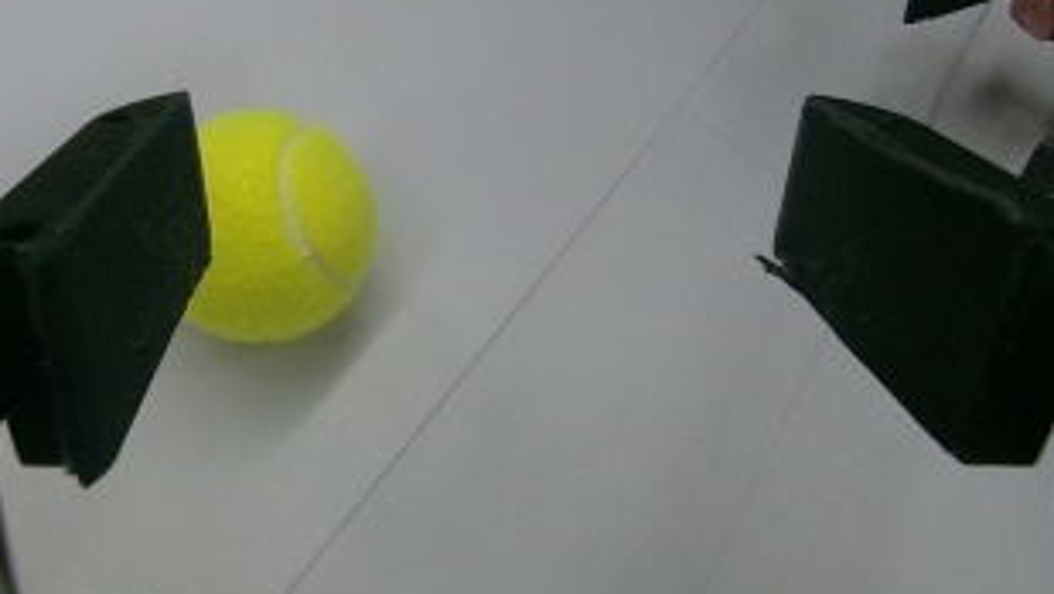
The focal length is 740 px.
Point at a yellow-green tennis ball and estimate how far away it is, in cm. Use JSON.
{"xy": [288, 192], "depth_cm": 19.0}
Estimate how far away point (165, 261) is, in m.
0.09
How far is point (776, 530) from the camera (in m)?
0.23
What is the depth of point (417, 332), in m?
0.24
